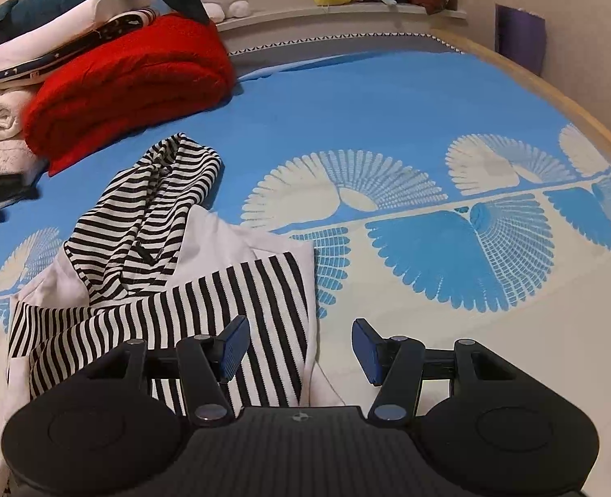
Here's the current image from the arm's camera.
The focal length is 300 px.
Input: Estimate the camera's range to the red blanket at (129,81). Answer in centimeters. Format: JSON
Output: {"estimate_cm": 51.8}
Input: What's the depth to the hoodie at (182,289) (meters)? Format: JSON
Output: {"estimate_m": 0.297}
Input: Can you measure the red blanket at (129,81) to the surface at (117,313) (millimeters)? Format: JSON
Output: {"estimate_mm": 539}
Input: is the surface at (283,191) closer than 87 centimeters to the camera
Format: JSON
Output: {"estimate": true}
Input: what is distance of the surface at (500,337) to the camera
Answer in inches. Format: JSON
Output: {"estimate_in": 9.9}
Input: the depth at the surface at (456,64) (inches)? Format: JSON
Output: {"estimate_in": 28.1}
